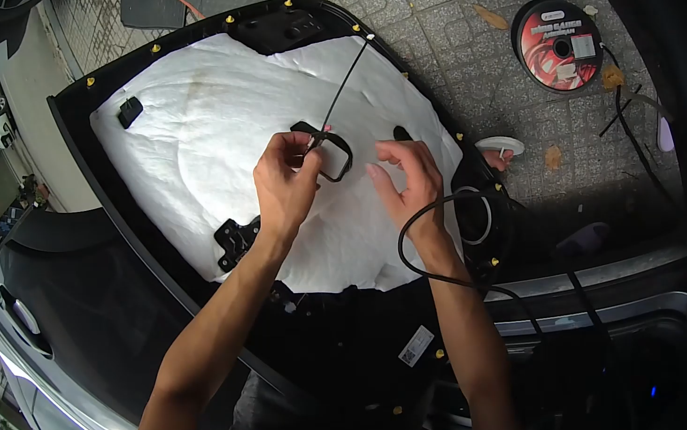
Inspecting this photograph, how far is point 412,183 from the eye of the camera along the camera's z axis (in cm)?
30.5

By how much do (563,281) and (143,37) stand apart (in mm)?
1731

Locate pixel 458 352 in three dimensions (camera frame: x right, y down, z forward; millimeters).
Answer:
(150, 182, 326)

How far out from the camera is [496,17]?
0.463 meters

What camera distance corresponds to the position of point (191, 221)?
0.377m

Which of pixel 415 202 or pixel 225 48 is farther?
pixel 225 48

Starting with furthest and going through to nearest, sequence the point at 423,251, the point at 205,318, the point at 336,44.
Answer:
the point at 336,44 > the point at 423,251 > the point at 205,318

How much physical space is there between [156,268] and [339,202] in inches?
10.82

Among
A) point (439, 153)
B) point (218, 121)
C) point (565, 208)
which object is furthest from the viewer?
point (565, 208)

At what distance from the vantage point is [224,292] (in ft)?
0.919

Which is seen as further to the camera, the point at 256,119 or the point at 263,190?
the point at 256,119

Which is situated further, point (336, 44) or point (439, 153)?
point (439, 153)

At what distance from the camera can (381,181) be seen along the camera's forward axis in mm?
332

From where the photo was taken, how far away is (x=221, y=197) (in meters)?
0.385

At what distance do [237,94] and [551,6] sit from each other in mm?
609

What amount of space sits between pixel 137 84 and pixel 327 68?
0.353 meters

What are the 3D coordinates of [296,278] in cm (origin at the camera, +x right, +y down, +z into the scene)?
(-6.3, 8.7, 38.4)

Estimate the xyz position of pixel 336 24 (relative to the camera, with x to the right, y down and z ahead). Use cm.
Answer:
(-1.8, -46.9, 60.2)

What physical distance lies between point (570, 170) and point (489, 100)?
336 mm

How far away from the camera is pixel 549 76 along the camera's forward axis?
43.6cm

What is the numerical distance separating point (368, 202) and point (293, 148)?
133 millimetres

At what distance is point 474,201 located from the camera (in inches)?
25.57

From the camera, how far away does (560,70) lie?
1.352ft
